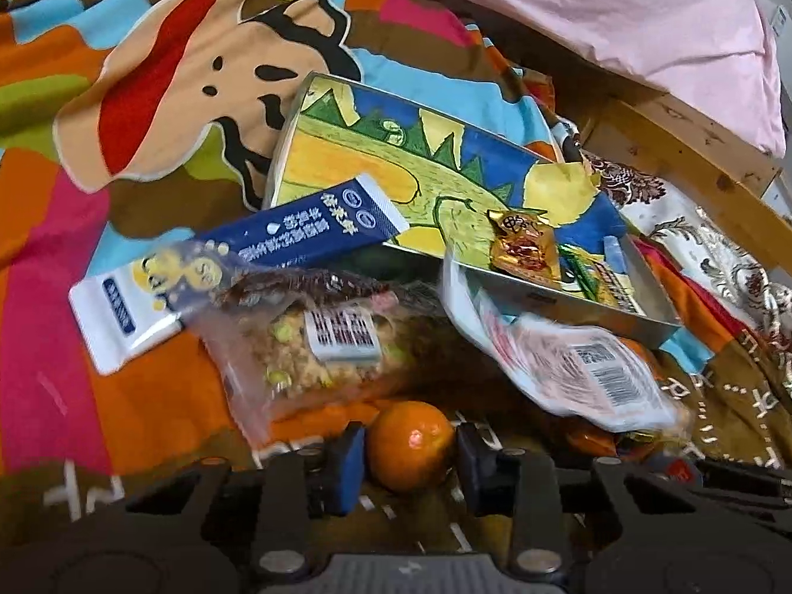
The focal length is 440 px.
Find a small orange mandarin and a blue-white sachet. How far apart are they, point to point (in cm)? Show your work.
Small orange mandarin: pixel (411, 443), depth ≈ 13.7 cm
Blue-white sachet: pixel (248, 260), depth ≈ 18.6 cm
Offset in the image plane ≈ 9.9 cm
Depth offset = 18.6 − 13.7 = 4.9 cm
Straight-line distance = √(offset in the image plane² + depth offset²) = √(9.9² + 4.9²) = 11.0 cm
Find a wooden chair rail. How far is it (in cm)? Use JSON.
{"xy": [750, 212], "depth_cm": 46.4}
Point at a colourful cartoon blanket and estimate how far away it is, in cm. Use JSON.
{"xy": [54, 183], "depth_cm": 16.5}
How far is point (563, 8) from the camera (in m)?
0.53
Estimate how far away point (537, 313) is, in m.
0.29
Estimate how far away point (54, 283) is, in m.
0.14
